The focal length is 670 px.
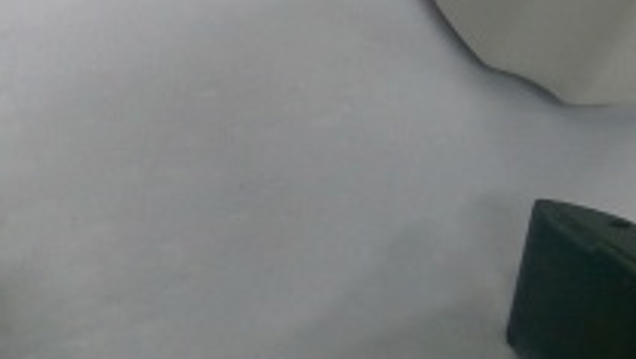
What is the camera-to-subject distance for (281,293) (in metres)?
0.105

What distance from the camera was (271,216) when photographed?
11.1 cm

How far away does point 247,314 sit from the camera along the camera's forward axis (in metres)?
0.102

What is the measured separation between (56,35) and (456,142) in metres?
0.076

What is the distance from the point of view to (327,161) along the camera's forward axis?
11.8 cm

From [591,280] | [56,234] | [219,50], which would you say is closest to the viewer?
[591,280]

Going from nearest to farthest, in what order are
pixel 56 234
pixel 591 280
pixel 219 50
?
pixel 591 280
pixel 56 234
pixel 219 50

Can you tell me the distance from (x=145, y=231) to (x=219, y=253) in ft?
0.041

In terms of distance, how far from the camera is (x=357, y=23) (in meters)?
0.135

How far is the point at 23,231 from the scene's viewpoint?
0.102m

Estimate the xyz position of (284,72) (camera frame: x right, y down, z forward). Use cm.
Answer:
(-0.7, -2.0, 12.6)

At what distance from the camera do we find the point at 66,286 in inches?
3.89

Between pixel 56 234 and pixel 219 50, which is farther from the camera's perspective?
pixel 219 50

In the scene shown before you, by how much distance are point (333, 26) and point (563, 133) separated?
4.6cm

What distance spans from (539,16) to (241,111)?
51 mm

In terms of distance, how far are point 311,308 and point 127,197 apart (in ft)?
0.116

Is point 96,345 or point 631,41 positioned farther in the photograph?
point 631,41

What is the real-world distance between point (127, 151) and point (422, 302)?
0.055 meters

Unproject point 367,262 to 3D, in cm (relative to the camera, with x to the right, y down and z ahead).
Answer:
(0.8, 1.4, 11.0)

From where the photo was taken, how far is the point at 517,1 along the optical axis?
0.394ft

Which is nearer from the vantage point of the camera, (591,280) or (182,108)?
(591,280)

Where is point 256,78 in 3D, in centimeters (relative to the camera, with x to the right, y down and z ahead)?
(-1.2, -1.8, 12.5)

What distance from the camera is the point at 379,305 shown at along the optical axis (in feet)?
0.350
